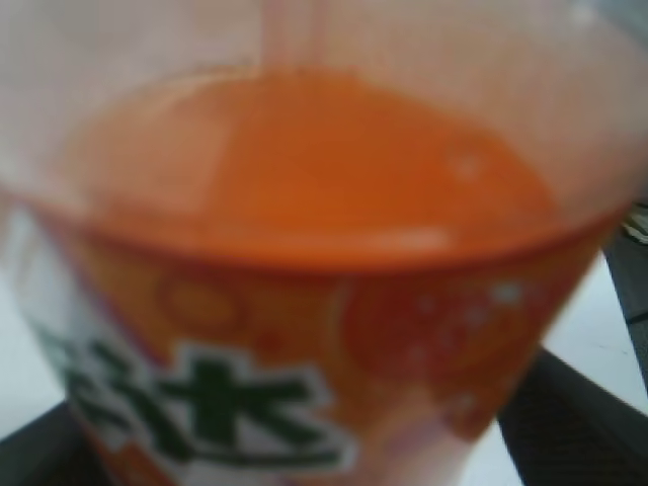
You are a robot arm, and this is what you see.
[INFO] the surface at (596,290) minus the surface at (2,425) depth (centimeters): 7
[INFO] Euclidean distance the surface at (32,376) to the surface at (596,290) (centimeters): 23
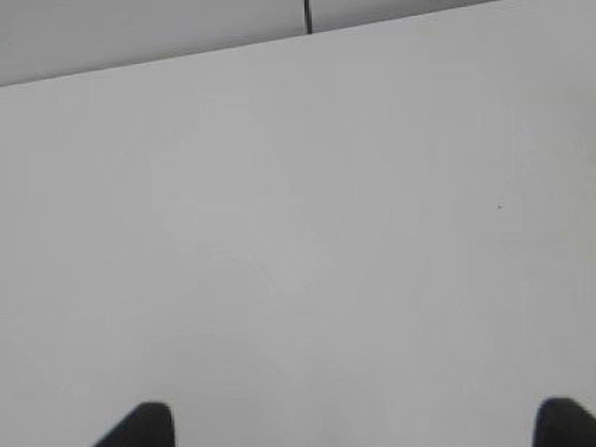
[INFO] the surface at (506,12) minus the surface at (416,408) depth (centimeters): 30
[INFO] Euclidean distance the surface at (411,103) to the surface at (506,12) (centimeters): 17
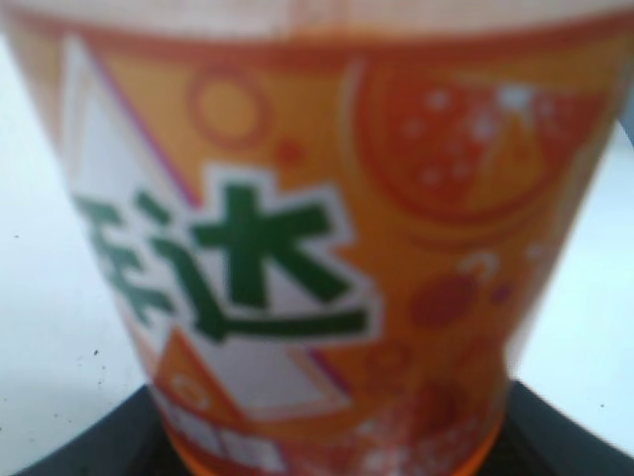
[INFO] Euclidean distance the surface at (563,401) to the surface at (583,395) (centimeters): 1
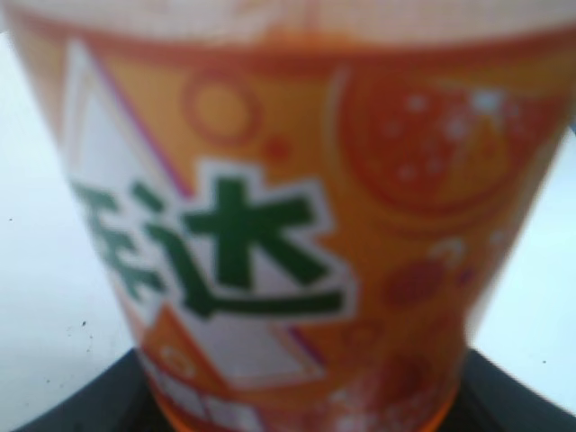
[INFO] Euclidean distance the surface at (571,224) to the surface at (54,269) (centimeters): 27
